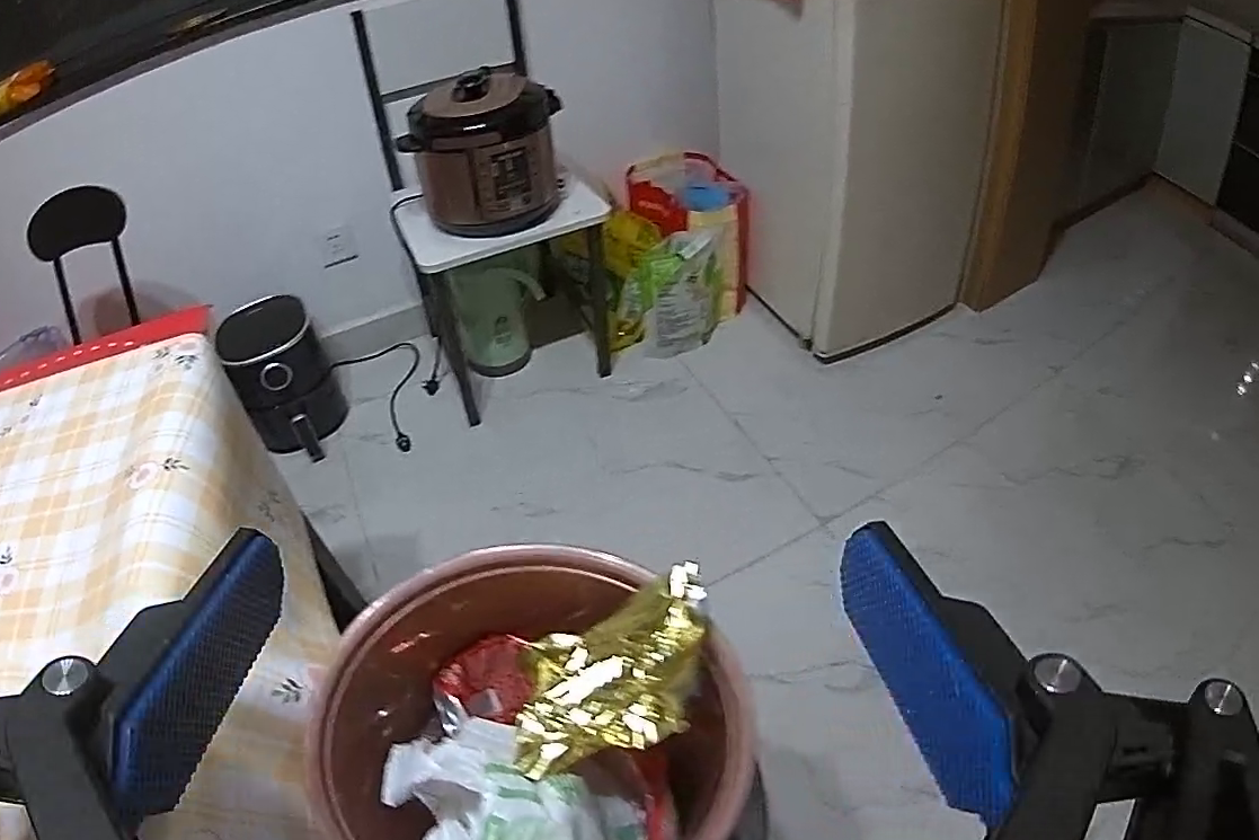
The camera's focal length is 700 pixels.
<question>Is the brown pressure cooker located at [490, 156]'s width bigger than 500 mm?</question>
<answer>no</answer>
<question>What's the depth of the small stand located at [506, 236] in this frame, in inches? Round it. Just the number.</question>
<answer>51</answer>
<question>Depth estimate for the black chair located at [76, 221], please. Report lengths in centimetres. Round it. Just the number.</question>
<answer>104</answer>
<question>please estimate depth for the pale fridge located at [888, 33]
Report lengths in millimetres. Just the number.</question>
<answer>1073</answer>
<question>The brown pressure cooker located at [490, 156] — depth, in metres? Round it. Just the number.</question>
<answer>1.19</answer>
